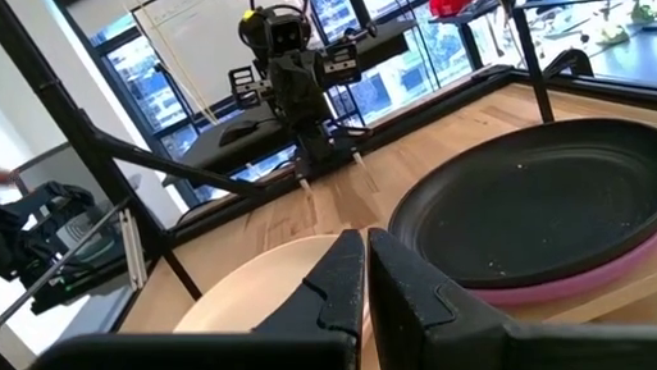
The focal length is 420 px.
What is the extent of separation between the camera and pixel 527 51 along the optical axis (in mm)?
371

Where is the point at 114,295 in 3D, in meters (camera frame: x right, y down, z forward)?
(-0.368, 0.189, 0.710)

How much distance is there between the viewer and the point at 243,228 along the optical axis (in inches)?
27.90

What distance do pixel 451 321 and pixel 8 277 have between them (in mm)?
931

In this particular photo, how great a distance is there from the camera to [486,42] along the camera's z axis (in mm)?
3162

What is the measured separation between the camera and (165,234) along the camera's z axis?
2.564 feet

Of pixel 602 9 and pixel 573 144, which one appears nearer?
pixel 573 144

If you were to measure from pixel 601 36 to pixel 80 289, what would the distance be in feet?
12.064

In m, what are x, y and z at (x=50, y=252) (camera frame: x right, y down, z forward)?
(-0.535, 0.130, 0.789)

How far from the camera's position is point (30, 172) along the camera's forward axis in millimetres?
2209

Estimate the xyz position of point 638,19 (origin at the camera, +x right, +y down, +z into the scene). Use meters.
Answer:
(2.262, -1.207, 2.978)

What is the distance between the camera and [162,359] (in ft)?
0.113

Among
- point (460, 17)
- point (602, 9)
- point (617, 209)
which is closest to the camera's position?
point (617, 209)

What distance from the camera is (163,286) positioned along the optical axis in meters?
0.648

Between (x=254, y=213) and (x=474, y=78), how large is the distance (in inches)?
19.05

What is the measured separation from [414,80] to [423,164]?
2.908 metres

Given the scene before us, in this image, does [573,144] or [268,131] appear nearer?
[573,144]

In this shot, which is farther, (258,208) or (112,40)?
(112,40)

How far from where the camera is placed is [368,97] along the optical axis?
337.8cm

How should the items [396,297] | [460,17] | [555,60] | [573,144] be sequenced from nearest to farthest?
[396,297], [573,144], [555,60], [460,17]

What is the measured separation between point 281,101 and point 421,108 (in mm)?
273

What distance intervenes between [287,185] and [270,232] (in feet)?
0.487

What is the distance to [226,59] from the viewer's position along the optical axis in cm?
315.6
